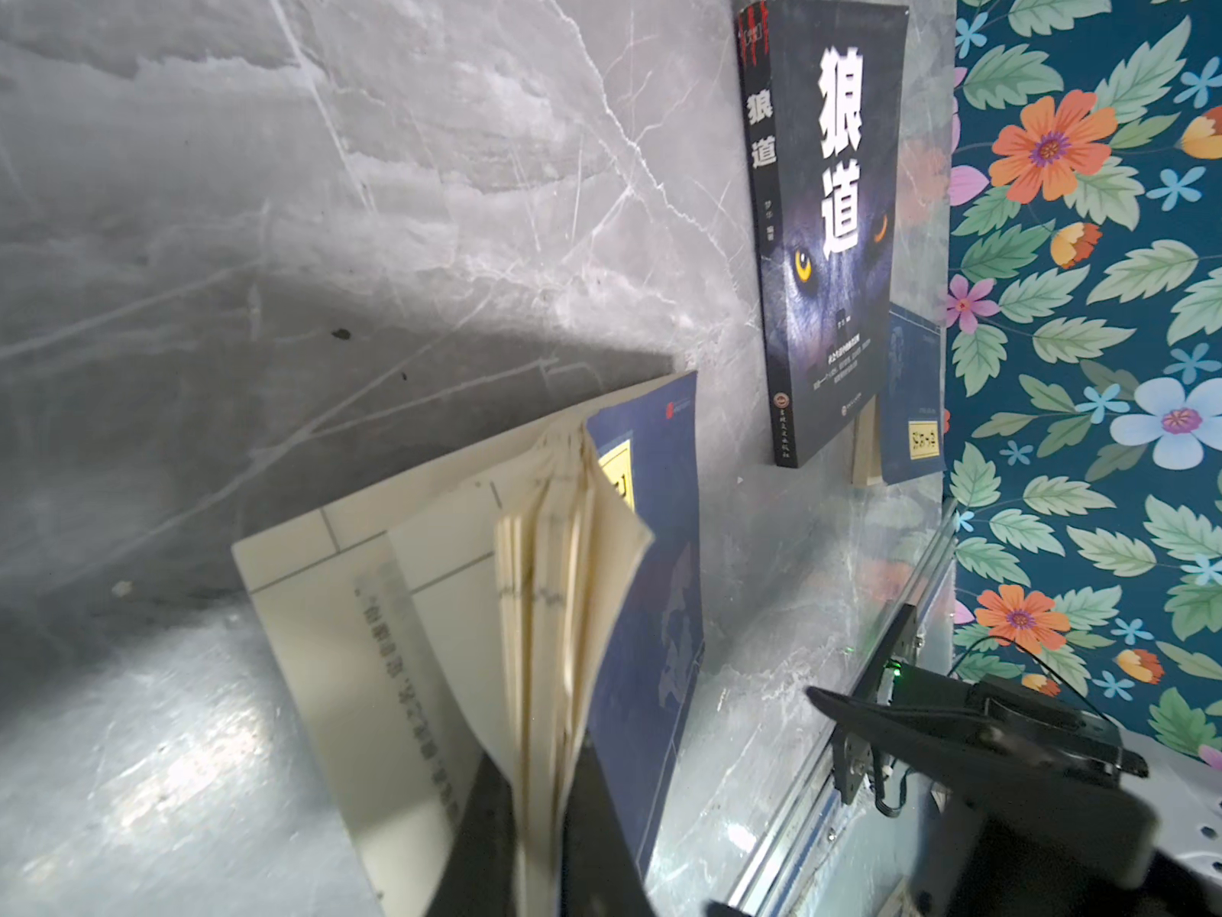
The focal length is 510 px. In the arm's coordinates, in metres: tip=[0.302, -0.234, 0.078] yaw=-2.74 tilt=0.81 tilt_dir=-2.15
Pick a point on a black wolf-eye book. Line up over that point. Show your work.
Black wolf-eye book: at (821, 52)
Spot straight below the gripper: (382, 650)
Gap right in the picture ≈ 0.214 m
Gap up in the picture ≈ 0.233 m
Picture right, in the arm's axes = (cos(yaw), sin(yaw)) = (cos(-2.74), sin(-2.74)) = (-0.920, -0.391)
Picture up, in the arm's axes = (-sin(yaw), cos(yaw)) = (0.391, -0.920)
Move = gap right × picture right + gap up × picture up = 0.214 × (-0.920, -0.391) + 0.233 × (0.391, -0.920) = (-0.106, -0.298) m
New position = tip + move = (0.302, -0.234) + (-0.106, -0.298) = (0.196, -0.532) m
Length of the move = √((-0.106)² + (-0.298)²) = 0.316 m
Lined up before moving (within 0.02 m)? 0.316 ≥ 0.02, so no
